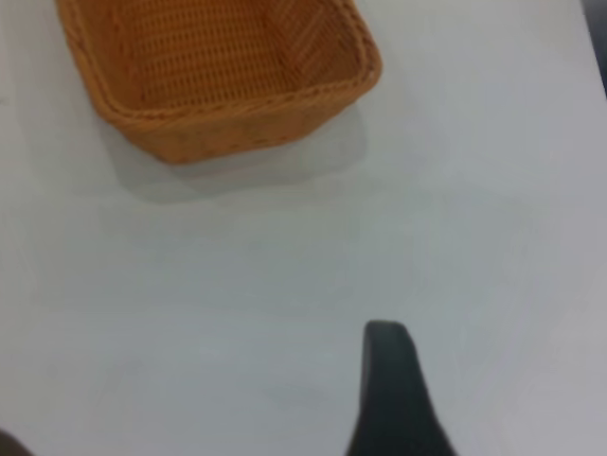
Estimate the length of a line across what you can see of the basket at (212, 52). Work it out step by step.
True size ≈ 20.7 cm
Edge pixels: (74, 55), (378, 55)
Size in pixels = 378 − 74 = 304 px
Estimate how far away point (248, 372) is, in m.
0.42
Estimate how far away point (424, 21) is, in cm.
59.2
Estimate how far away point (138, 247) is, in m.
0.46
